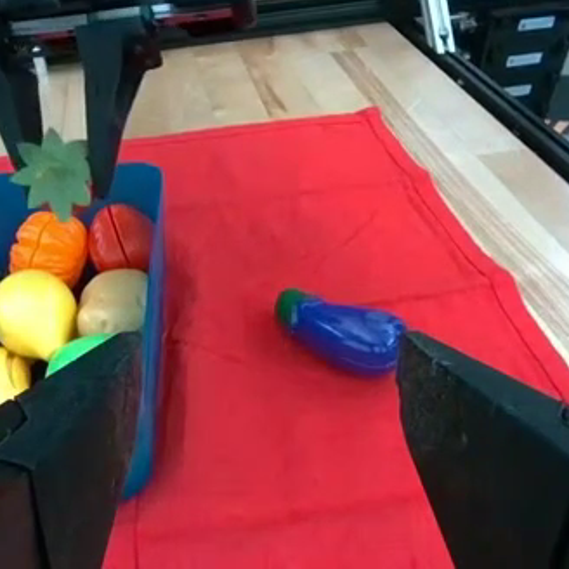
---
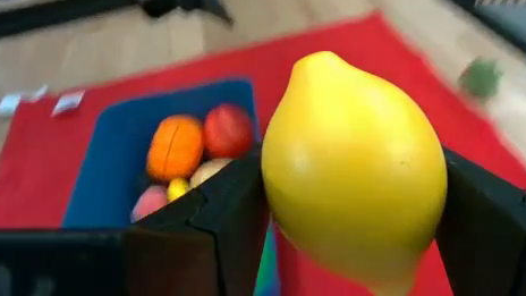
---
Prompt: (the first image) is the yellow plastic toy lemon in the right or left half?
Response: left

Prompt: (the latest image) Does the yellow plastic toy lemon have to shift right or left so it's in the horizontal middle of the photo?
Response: left

